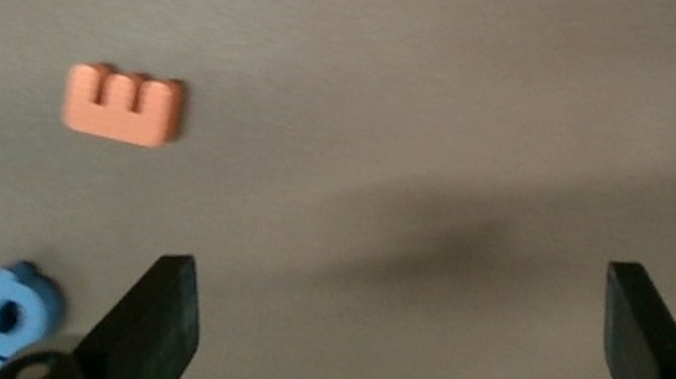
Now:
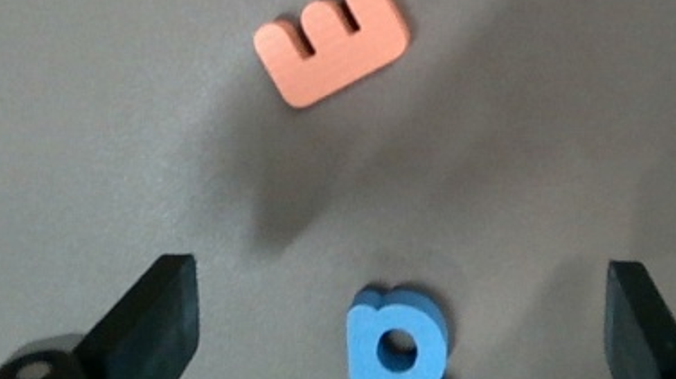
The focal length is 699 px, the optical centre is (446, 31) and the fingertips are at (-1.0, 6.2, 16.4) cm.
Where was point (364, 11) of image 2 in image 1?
[149, 104]
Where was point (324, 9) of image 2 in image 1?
[125, 84]
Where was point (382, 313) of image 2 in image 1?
[16, 286]
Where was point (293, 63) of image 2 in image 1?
[83, 99]
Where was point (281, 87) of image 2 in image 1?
[65, 106]
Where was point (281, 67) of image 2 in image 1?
[74, 95]
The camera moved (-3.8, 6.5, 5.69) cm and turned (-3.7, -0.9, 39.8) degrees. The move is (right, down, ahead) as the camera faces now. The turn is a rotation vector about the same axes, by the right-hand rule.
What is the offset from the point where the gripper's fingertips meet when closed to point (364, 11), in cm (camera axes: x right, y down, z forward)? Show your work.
Same point in image 1: (149, 104)
Lens distortion: small
With the camera's turn undone = (149, 104) rotated by (3.7, 0.9, -39.8) degrees = (263, 228)
Parallax in y = 228 - 11 = 217 px
Pixels from centre = 228 - 31 = 197 px
Depth = (focal length · move down - pixels from centre · move ahead) / parallax = (699 · 6.5 - 197 · 5.69) / 217 = (4543.5 - 1120.93) / 217 = 3422.57 / 217 = 15.8 cm
Right of the camera = (x - centre x) · depth / focal length = (364 - 446) · 15.8 / 699 = -1.9 cm
Down from the camera = (y - centre y) · depth / focal length = (11 - 31) · 15.8 / 699 = -0.5 cm
From the fingertips = (right, down, depth) - fingertips = (-1.9, -0.5, 15.8) - (-1.0, 6.2, 16.4) = (-0.9, -6.7, -0.6) cm
Would the fingertips close on that exact spot? no
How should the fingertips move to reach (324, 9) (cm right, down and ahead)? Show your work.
Same point in image 1: (125, 84)
Lens distortion: small
With the camera's turn undone = (125, 84) rotated by (3.7, 0.9, -39.8) degrees = (232, 228)
Parallax in y = 228 - 9 = 219 px
Pixels from centre = 228 - 31 = 197 px
Depth = (focal length · move down - pixels from centre · move ahead) / parallax = (699 · 6.5 - 197 · 5.69) / 219 = (4543.5 - 1120.93) / 219 = 3422.57 / 219 = 15.6 cm
Right of the camera = (x - centre x) · depth / focal length = (324 - 446) · 15.6 / 699 = -2.7 cm
Down from the camera = (y - centre y) · depth / focal length = (9 - 31) · 15.6 / 699 = -0.5 cm
From the fingertips = (right, down, depth) - fingertips = (-2.7, -0.5, 15.6) - (-1.0, 6.2, 16.4) = (-1.7, -6.7, -0.8) cm
Would the fingertips close on that exact spot? no
